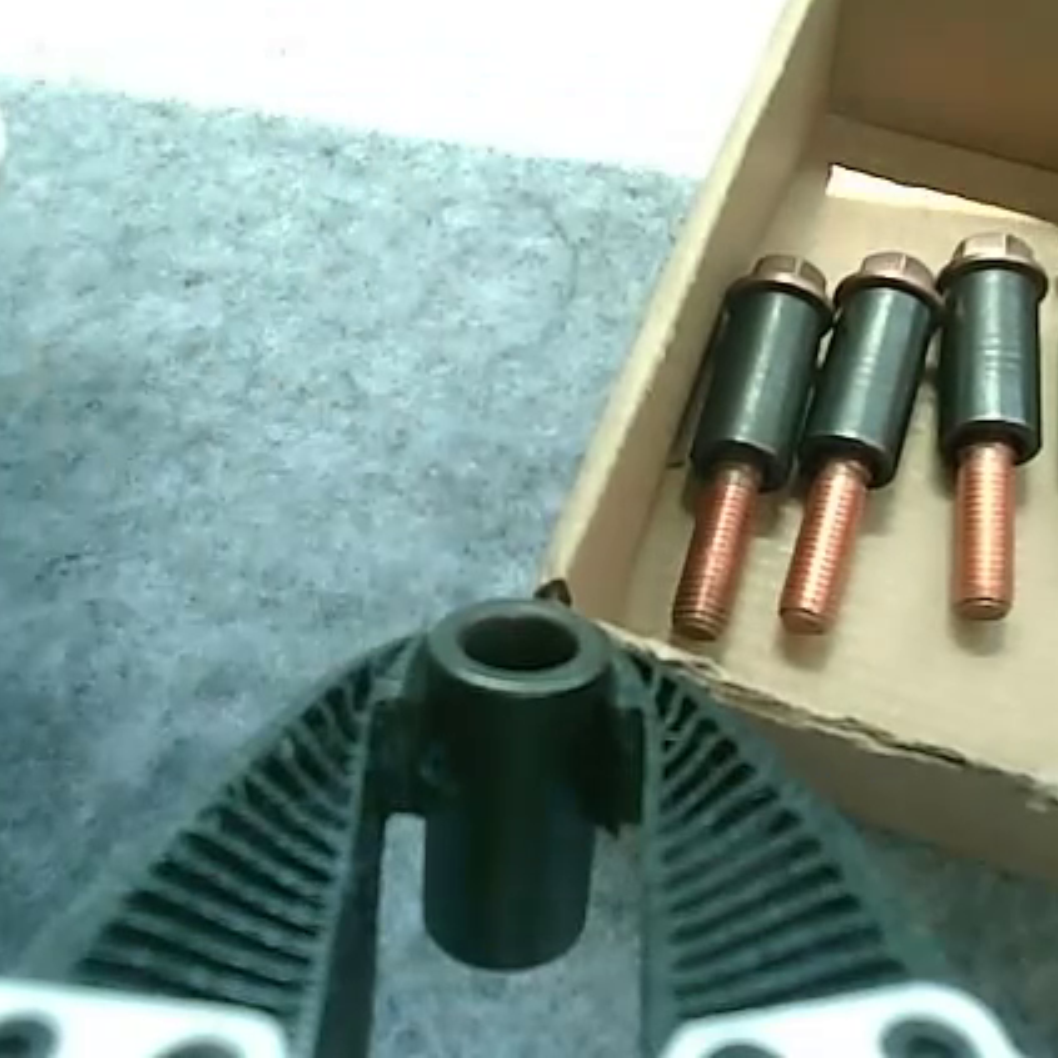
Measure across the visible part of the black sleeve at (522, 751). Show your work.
Physical span: about 4.0 cm
Edge pixels: (522, 601), (522, 969)
Span in the image = 969 - 601 = 368 px
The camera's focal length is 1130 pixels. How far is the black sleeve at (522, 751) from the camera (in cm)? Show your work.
Depth = focal length * physical span / span in the image = 1130 * 4.0 / 368 = 12.3 cm
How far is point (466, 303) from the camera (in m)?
0.230
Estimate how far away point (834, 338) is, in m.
0.210
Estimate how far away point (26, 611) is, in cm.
19.7
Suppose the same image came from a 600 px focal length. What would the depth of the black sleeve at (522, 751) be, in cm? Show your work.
Depth = focal length * physical span / span in the image = 600 * 4.0 / 368 = 6.5 cm
